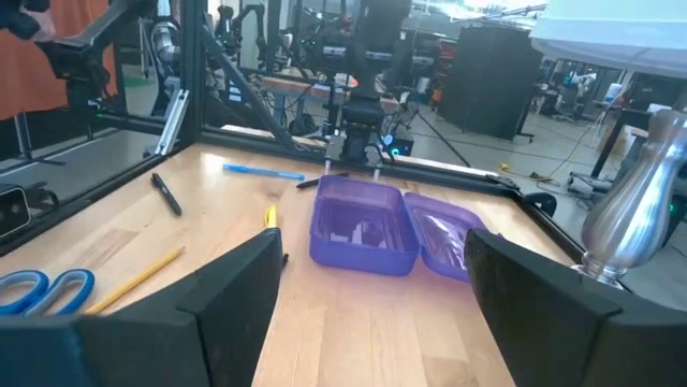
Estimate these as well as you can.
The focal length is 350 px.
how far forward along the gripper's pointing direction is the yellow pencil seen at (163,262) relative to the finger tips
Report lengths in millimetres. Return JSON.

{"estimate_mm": 224}

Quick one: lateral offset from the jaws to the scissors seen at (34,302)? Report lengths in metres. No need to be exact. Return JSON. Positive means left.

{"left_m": 0.27}

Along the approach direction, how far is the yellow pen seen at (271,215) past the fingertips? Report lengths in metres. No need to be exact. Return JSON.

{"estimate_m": 0.36}

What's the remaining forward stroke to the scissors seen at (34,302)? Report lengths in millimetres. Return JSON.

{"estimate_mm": 141}

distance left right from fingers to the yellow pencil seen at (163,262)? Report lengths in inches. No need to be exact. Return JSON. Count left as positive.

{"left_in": 8}

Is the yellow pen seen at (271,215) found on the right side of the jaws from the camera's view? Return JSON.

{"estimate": false}

